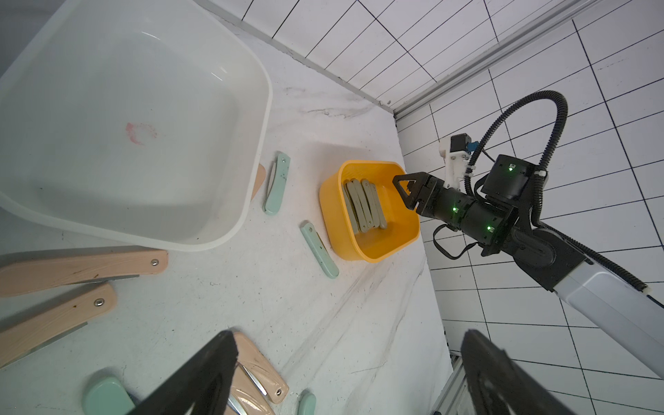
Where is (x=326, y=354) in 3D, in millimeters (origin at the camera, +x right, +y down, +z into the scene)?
(-25, 201, 342)

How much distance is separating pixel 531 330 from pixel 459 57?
0.667 meters

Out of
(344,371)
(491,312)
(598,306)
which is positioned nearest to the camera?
(598,306)

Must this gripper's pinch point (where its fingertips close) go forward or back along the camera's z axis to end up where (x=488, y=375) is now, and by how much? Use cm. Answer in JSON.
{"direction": "back", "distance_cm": 2.0}

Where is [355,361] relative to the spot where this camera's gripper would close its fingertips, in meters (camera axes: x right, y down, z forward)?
(0.019, 0.182, 0.283)

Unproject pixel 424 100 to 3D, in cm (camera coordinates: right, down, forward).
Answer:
(25.3, -31.5, 73.0)

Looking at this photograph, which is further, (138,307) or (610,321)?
(610,321)

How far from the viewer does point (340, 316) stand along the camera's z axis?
37.7 cm

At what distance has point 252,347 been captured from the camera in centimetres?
26.0

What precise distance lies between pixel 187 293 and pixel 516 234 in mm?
406

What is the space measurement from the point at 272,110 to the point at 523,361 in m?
0.777

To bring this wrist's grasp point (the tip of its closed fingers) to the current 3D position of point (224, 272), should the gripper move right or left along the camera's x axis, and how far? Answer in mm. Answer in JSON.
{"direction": "left", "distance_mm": 136}

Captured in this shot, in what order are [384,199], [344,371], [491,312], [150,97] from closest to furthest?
1. [150,97]
2. [344,371]
3. [384,199]
4. [491,312]

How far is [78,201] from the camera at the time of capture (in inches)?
7.73

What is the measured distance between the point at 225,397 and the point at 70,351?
18.6cm

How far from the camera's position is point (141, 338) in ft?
0.673

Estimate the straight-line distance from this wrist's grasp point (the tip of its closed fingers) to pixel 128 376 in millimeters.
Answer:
221

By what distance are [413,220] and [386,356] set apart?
0.862 feet

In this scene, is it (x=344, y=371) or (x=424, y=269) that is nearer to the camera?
(x=344, y=371)

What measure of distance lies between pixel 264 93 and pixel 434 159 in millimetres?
580

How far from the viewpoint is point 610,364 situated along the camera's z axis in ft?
1.563

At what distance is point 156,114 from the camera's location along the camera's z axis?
251 mm

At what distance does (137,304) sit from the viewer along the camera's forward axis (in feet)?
0.682

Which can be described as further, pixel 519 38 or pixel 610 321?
pixel 519 38

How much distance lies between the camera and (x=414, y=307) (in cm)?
54.9

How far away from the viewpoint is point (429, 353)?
1.818 ft

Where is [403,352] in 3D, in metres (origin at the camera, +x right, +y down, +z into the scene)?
(0.122, 0.276, 0.478)
